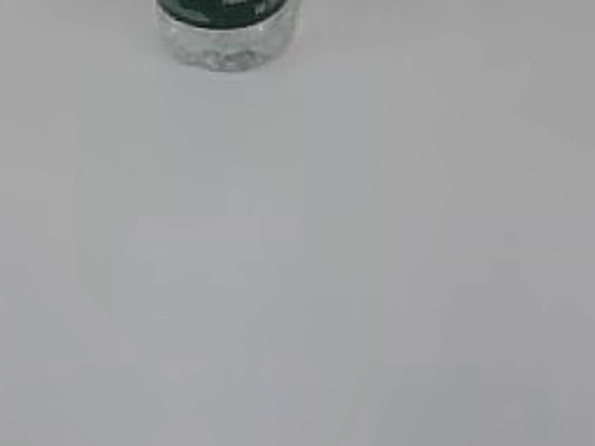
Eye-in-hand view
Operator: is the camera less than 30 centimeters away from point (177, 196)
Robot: No
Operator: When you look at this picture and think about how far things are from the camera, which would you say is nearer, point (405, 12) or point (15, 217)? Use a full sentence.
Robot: Of point (405, 12) and point (15, 217), the camera is closer to point (15, 217).
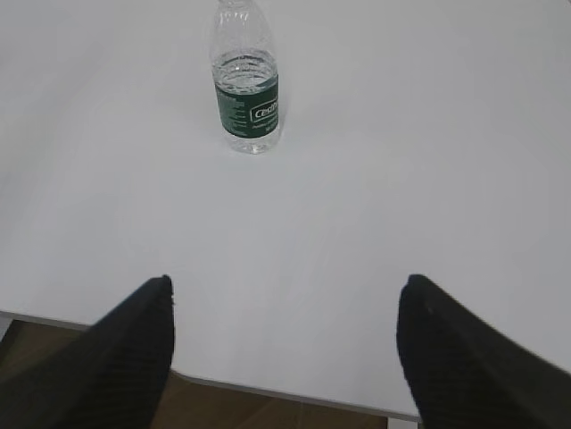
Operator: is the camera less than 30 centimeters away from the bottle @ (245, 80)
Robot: No
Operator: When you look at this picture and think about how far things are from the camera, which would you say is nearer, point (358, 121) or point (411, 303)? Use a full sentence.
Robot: Of point (358, 121) and point (411, 303), the camera is closer to point (411, 303).
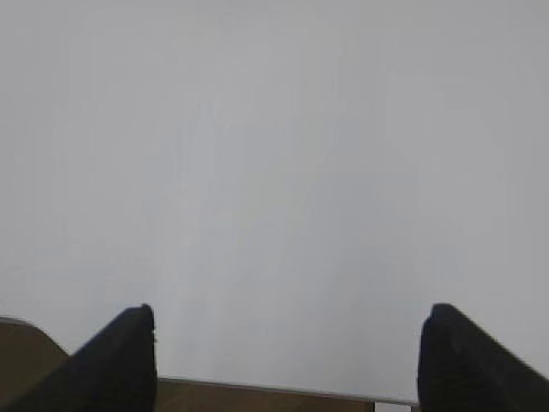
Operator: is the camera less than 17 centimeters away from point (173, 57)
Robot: No
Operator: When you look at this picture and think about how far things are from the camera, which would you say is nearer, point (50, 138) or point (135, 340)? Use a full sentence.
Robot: Of point (50, 138) and point (135, 340), the camera is closer to point (135, 340).
